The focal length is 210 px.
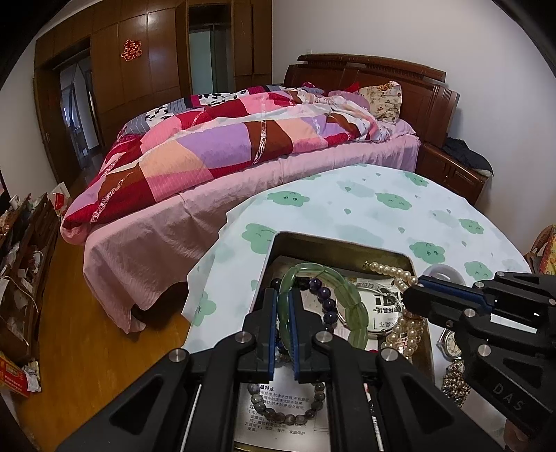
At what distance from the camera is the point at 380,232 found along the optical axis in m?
0.29

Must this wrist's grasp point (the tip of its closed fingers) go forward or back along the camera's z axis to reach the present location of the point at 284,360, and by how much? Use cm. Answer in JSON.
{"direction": "forward", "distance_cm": 2.6}

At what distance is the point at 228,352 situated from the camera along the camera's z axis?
0.07 metres

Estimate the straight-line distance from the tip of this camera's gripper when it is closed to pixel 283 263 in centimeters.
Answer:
10.4

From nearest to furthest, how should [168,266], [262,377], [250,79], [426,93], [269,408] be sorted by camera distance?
1. [262,377]
2. [269,408]
3. [168,266]
4. [426,93]
5. [250,79]

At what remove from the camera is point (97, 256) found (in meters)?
0.49

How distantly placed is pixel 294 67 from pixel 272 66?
0.84 meters

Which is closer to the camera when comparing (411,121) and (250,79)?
(411,121)

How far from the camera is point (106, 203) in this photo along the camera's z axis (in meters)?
0.51

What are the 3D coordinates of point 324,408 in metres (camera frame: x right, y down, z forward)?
(0.035, 0.134, 0.128)

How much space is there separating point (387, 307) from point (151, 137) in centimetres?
99.8

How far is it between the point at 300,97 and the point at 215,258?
1415 millimetres

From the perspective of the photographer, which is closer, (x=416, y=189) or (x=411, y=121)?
(x=416, y=189)

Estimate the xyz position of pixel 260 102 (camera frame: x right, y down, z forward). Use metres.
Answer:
(-0.107, -0.733, 0.970)

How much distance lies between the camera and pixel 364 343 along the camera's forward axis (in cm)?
11.2

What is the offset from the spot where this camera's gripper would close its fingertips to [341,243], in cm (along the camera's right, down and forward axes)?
(6.2, -3.1, 7.9)

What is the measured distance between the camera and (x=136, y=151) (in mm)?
721

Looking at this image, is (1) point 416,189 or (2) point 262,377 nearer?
(2) point 262,377

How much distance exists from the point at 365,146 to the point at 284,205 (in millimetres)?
907

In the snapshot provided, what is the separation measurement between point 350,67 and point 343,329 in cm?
222.9

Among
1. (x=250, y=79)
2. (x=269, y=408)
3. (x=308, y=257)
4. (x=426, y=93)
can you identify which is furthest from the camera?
(x=250, y=79)

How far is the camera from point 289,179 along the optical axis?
77.8 cm

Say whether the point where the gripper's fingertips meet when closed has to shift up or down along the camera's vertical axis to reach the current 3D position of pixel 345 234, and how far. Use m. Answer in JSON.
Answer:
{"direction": "up", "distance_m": 0.041}

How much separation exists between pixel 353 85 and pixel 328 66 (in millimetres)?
580

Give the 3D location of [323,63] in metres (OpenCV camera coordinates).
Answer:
(0.469, -1.909, 1.703)

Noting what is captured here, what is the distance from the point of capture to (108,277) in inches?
21.30

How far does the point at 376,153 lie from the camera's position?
3.206ft
